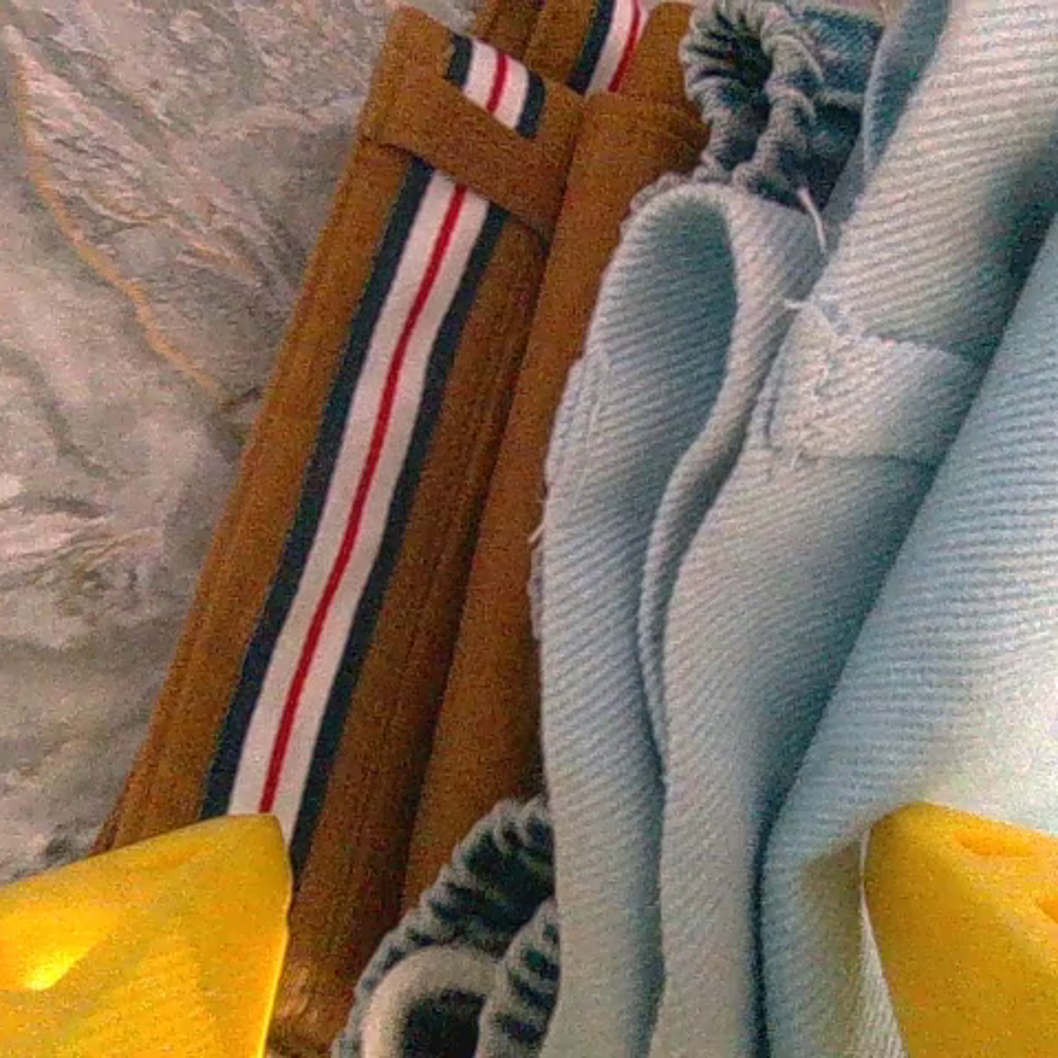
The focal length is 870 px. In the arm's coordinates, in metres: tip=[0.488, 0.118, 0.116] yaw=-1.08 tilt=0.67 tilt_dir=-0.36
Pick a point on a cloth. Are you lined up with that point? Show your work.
Cloth: pixel (1048, 673)
Going straight down, the gripper lands at: (556, 846)
Gap right in the image ≈ 0.036 m
Gap up in the image ≈ 0.021 m
Image right, in the arm's axes = (cos(yaw), sin(yaw)) = (cos(-1.08), sin(-1.08)) = (0.471, -0.882)
Image up, in the arm's axes = (-sin(yaw), cos(yaw)) = (0.882, 0.471)
Move = gap right × image right + gap up × image up = 0.036 × (0.471, -0.882) + 0.021 × (0.882, 0.471) = (0.035, -0.022) m
Goal = tip + move = (0.488, 0.118) + (0.035, -0.022) = (0.523, 0.096) m
Length of the move = √(0.035² + (-0.022)²) = 0.041 m
Lined up (within 0.02 m)? 0.041 ≥ 0.02, so no
